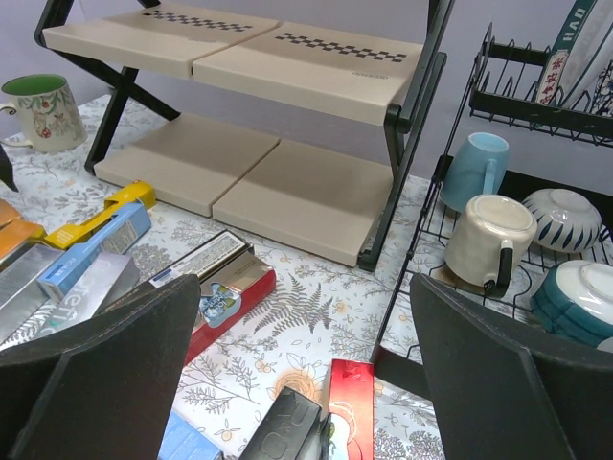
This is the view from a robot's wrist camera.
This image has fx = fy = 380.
To get the blue carton at (x=128, y=224) more centred, should the arm rotate the camera a bit right?
no

In a selfie-style mirrored version of this photo, is the blue carton at (x=128, y=224) on the right side?
yes

